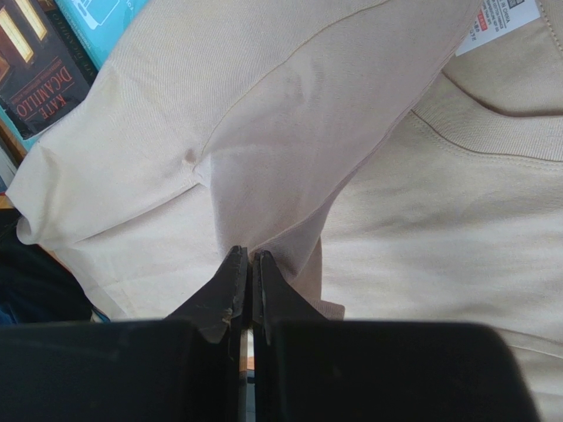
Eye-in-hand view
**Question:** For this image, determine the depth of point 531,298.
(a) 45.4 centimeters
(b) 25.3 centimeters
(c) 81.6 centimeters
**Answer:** b

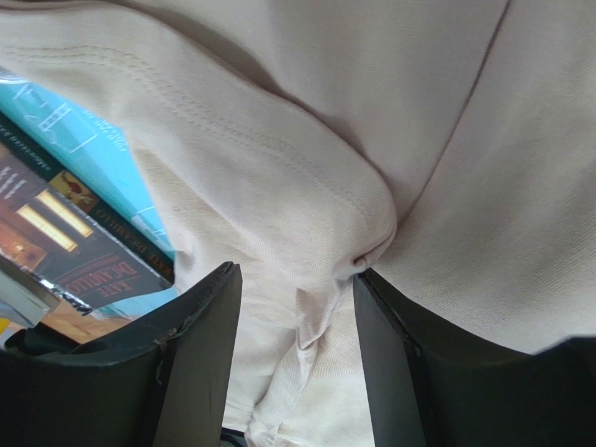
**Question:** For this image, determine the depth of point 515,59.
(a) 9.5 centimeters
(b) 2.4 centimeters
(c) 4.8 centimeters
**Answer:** a

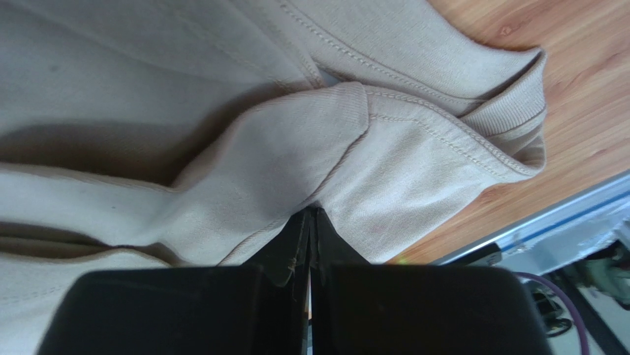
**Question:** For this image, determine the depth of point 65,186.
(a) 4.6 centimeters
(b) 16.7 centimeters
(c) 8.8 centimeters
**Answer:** c

